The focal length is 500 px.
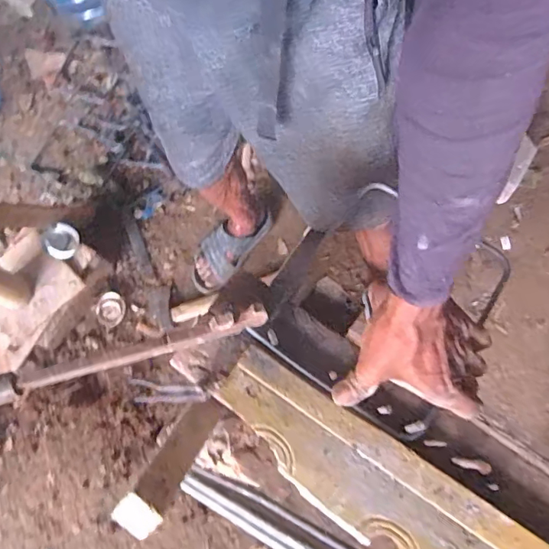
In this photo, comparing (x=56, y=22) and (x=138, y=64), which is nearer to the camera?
(x=138, y=64)

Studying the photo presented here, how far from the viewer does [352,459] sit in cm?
43.4

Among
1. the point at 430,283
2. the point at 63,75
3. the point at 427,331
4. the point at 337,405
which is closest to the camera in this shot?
the point at 430,283

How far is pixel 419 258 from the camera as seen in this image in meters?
0.364

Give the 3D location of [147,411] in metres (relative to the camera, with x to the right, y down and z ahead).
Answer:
(-0.304, 0.325, 1.190)

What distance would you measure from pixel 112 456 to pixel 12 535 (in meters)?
0.271

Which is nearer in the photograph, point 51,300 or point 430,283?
point 430,283

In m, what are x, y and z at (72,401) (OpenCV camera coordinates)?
(-0.489, 0.304, 1.203)

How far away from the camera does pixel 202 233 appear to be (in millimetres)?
1367

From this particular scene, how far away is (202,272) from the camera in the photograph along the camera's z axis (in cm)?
131.8

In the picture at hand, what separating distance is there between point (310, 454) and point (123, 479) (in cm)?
85.4

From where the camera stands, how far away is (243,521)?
2.399 feet

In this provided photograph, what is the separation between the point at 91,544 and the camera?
1.098m

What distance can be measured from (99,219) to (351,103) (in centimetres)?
98.8

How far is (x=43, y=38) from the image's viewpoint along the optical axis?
5.310ft

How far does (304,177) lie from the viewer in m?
0.766

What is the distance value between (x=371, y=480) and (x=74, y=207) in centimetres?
122.3

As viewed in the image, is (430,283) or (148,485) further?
(148,485)

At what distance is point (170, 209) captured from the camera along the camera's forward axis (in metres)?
1.404

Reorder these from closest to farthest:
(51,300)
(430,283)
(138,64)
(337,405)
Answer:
(430,283) < (337,405) < (138,64) < (51,300)

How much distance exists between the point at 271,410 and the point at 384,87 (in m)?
0.388

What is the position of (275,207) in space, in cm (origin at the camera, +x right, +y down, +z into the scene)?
(0.1, -18.4, 138.7)

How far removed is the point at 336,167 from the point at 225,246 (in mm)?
640
